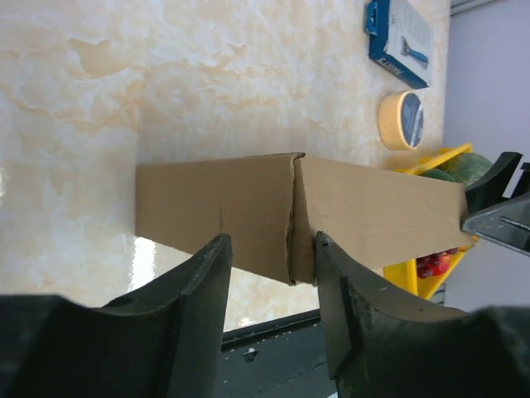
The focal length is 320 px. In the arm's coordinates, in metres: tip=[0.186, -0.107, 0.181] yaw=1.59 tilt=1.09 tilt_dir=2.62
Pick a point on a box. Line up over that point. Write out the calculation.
Box: at (389, 217)
Spot straight below the gripper: (260, 239)
Error right in the picture ≈ 0.092 m
Error up in the picture ≈ 0.006 m
Picture right, in the arm's axes = (cos(yaw), sin(yaw)) = (cos(1.59), sin(1.59)) = (-0.019, 1.000)
Picture up, in the arm's axes = (-sin(yaw), cos(yaw)) = (-1.000, -0.019)
Move = error right × picture right + error up × picture up = 0.092 × (-0.019, 1.000) + 0.006 × (-1.000, -0.019) = (-0.008, 0.092) m
Target = tip + move = (0.186, -0.107) + (-0.008, 0.092) = (0.178, -0.015) m
Length of the move = √((-0.008)² + 0.092²) = 0.092 m
Lined up to begin with (within 0.02 m)? 0.092 ≥ 0.02, so no
